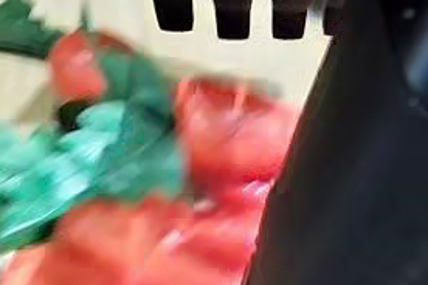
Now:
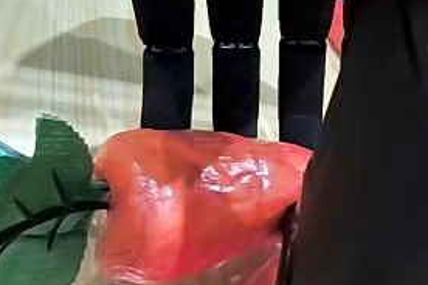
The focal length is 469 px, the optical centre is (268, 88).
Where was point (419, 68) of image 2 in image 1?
on the gripper
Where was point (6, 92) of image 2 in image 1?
hidden
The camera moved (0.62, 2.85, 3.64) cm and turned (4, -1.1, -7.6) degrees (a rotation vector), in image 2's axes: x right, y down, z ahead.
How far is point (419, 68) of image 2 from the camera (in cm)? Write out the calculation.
Match in image 1: it moves with the camera, so can't triangulate
Depth ≈ 4.9 cm
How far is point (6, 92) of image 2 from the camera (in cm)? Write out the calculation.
Match in image 1: hidden, so can't triangulate
Depth ≈ 16.8 cm
